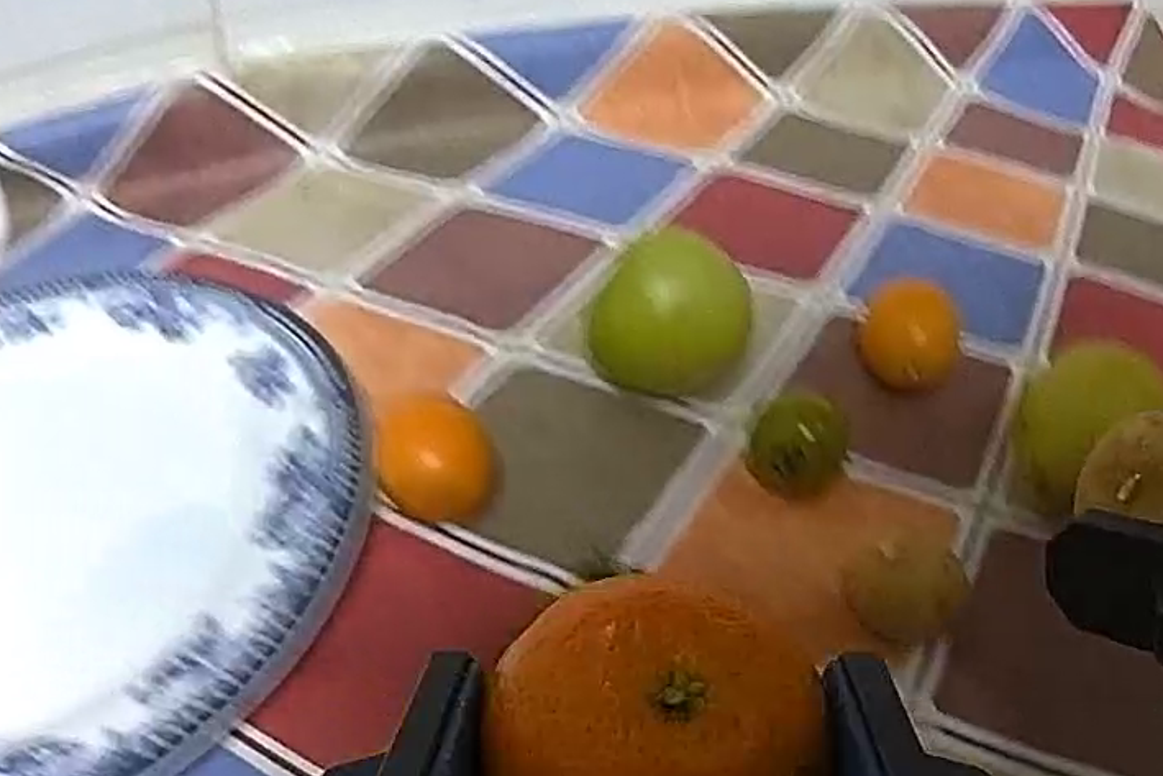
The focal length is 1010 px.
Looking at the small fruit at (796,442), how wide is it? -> 1 inch
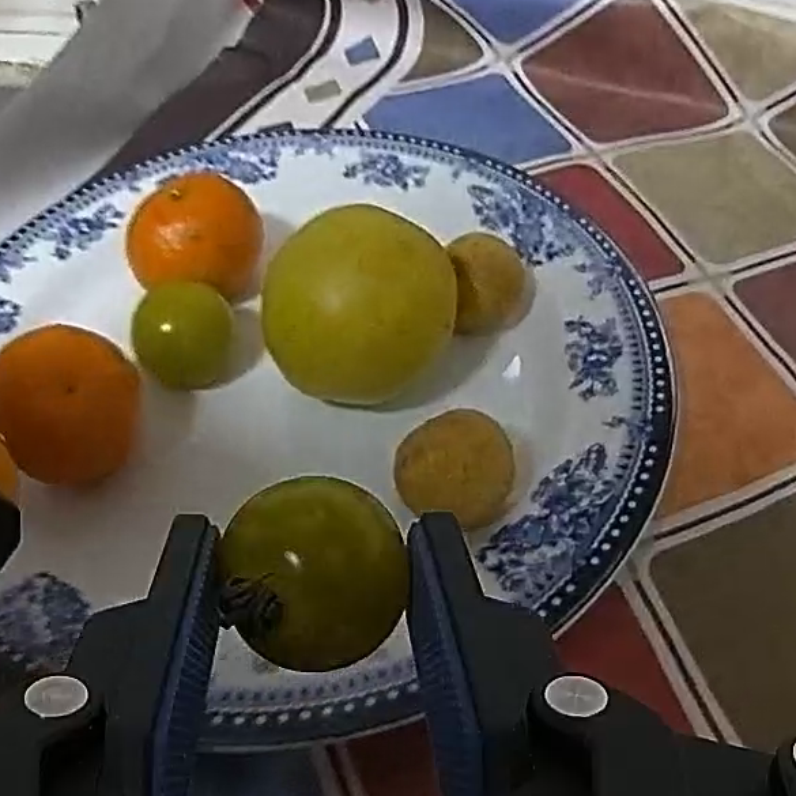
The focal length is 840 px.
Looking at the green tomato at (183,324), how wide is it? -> 1 inch
